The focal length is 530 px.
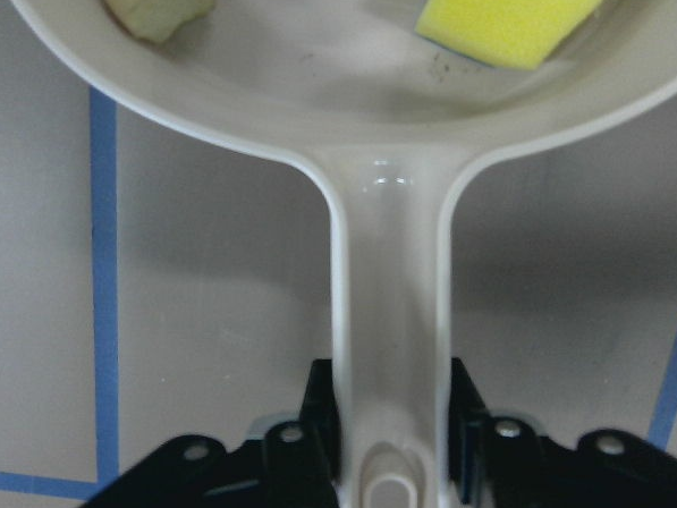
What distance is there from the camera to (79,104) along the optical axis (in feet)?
0.65

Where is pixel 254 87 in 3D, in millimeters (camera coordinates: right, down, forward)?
(-29, -57, 181)

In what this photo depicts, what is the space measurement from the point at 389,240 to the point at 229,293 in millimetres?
92

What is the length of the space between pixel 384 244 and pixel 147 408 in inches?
5.64

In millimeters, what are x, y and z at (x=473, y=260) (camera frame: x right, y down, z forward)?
(53, 2, 207)

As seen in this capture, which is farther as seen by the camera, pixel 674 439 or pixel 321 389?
pixel 674 439

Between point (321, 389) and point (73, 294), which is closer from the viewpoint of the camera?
point (321, 389)

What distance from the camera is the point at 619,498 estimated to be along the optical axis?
0.09 m

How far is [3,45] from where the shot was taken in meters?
0.19

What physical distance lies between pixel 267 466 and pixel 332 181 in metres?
0.07

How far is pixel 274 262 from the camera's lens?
210 mm

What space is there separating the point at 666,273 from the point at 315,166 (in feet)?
0.51

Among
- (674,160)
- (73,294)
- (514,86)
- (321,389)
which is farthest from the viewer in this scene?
(73,294)

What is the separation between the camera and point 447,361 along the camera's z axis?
138 mm

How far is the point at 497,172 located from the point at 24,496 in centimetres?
25.0

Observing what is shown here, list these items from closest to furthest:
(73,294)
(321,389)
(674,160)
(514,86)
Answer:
1. (321,389)
2. (514,86)
3. (674,160)
4. (73,294)

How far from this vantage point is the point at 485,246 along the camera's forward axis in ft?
0.68

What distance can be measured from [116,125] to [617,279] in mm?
202

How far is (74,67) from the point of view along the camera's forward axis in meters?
0.14

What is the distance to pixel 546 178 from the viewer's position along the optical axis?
198 mm

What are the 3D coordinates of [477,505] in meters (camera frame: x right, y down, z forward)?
(0.028, 0.050, 0.104)

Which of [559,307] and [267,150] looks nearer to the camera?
[267,150]

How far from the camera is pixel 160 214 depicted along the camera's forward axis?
207mm
